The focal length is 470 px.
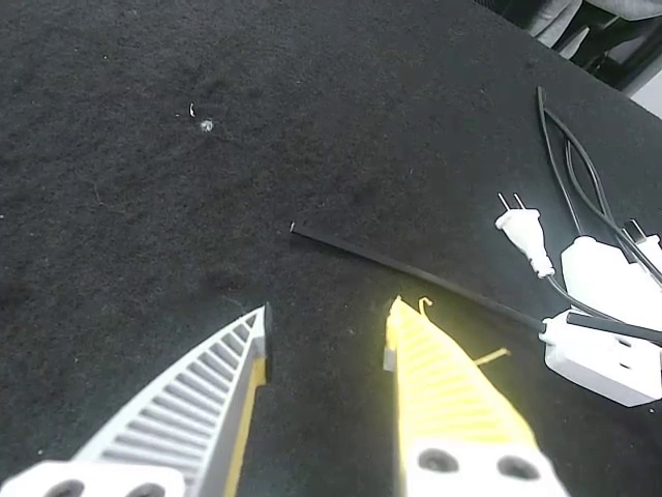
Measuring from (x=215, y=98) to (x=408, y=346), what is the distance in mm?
175

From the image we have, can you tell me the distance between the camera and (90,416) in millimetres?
160

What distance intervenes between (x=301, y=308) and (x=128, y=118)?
12.0 centimetres

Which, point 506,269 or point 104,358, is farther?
point 506,269

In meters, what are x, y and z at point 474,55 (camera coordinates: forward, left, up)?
(0.331, -0.109, 0.130)

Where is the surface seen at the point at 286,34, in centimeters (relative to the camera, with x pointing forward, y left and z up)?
(28.1, 1.9, 12.3)

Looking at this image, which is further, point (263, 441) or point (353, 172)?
point (353, 172)

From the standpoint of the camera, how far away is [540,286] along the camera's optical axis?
0.246 meters

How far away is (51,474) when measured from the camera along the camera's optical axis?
0.244ft

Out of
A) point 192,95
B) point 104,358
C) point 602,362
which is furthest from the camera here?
point 192,95

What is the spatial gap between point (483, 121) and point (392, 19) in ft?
0.315

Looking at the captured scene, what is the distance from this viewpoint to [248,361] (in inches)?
4.59

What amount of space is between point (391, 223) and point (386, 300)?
0.140ft

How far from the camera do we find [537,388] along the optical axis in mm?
217

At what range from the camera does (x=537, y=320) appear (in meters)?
0.229

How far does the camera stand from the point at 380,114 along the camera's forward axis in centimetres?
27.2

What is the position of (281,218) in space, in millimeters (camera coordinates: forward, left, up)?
(219, 17, 10)

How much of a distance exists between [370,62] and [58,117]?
0.178 metres

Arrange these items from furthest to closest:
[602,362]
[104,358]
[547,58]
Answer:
[547,58]
[602,362]
[104,358]

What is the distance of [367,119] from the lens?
26.7 cm

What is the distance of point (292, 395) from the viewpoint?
0.183m

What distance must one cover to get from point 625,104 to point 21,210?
0.402m

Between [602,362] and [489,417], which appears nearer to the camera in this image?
[489,417]
